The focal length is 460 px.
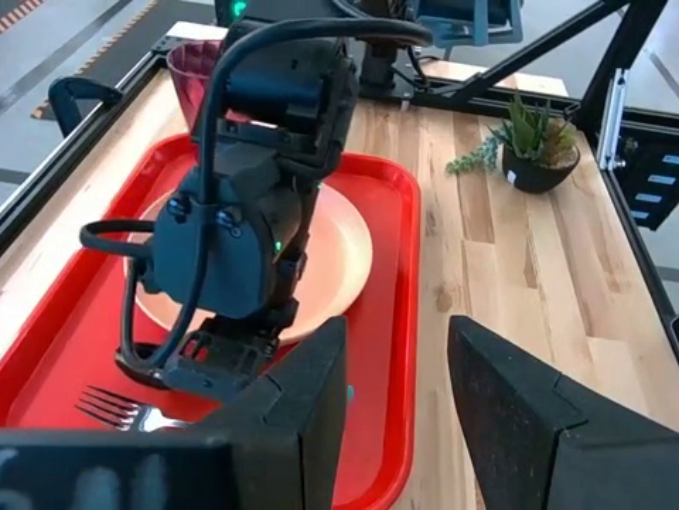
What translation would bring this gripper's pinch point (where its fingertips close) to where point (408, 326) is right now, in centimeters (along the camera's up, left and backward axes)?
(-5.0, -5.2, -33.9)

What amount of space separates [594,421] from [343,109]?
23.2 centimetres

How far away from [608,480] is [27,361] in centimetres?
47.5

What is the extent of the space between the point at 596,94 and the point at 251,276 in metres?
0.70

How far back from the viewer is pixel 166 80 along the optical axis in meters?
0.76

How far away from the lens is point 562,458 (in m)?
0.06

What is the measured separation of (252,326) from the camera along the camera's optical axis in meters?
0.31

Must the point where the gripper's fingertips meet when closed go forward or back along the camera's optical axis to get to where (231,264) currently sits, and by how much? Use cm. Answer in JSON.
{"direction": "forward", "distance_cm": 11.9}

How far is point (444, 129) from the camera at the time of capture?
0.73m

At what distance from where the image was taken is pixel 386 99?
2.484 ft

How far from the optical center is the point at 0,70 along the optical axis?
229.7 centimetres

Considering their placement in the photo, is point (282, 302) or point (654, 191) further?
point (654, 191)

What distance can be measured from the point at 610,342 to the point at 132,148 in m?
0.64

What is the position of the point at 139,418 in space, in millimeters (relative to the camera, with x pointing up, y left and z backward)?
(-136, 166, -386)

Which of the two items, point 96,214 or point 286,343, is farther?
point 96,214

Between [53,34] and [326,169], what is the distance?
119.21 inches

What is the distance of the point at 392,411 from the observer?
40.1 centimetres

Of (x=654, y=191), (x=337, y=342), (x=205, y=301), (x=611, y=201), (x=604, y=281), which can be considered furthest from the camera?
(x=654, y=191)

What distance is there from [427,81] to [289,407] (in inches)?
31.11

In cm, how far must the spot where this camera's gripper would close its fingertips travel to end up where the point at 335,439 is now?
3.2

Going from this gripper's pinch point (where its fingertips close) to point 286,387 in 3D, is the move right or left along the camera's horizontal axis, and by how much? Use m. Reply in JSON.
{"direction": "left", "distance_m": 0.024}

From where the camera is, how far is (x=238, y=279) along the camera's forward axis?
0.23 meters

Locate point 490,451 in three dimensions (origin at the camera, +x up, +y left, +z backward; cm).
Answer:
(-3.5, -2.7, -8.0)

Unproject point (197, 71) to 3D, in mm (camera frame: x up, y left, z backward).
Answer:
(202, 156, -513)

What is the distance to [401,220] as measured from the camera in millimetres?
576

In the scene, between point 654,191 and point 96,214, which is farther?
point 654,191

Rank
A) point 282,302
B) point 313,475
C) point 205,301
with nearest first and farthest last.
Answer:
point 313,475 → point 205,301 → point 282,302
